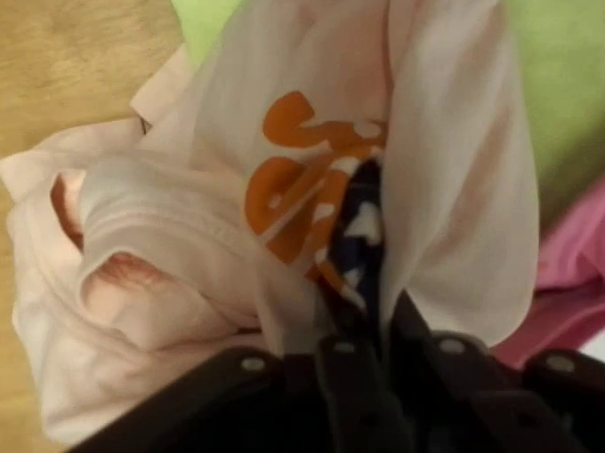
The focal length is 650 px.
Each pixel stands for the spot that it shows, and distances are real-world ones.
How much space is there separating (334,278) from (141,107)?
201mm

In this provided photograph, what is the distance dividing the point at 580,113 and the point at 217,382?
0.210m

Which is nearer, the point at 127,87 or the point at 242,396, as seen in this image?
the point at 242,396

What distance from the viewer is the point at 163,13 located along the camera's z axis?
308 mm

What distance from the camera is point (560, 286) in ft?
0.863

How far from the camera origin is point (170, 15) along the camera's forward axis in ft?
1.010

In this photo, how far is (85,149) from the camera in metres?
0.311

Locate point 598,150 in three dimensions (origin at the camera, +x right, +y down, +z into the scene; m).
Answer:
(0.115, -0.030, 0.267)

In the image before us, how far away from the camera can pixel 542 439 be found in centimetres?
9.6

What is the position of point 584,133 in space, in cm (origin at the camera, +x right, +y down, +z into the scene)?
(11.0, -3.6, 26.7)

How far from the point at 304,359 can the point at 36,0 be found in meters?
0.252

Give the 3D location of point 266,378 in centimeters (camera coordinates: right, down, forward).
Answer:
(-0.7, 2.8, 11.8)

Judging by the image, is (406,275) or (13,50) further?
(13,50)

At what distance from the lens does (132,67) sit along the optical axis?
311 millimetres

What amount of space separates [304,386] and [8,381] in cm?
26.8

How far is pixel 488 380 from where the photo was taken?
11.8 centimetres

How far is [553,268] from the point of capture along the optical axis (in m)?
0.257

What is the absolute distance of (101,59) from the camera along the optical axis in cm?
30.9

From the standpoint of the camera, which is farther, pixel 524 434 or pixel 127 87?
pixel 127 87

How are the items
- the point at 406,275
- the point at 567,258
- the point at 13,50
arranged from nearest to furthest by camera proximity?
the point at 406,275 → the point at 567,258 → the point at 13,50

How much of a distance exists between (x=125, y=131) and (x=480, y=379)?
0.781ft

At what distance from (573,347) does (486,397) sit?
0.178 meters

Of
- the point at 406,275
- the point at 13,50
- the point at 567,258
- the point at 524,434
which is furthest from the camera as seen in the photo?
the point at 13,50
